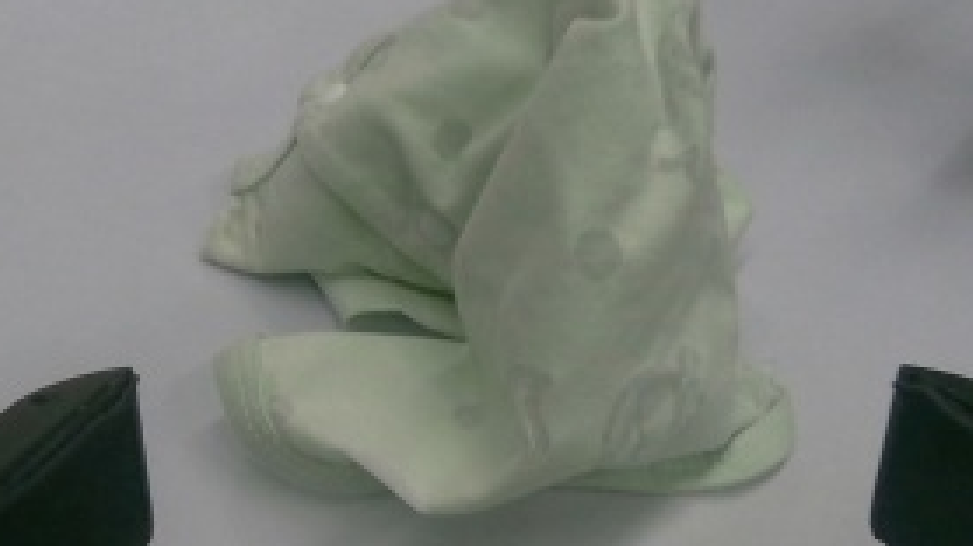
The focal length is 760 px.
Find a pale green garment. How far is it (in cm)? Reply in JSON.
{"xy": [505, 208], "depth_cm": 13.8}
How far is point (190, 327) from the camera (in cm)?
19.6
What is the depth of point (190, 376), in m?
0.187
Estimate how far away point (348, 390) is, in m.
0.166
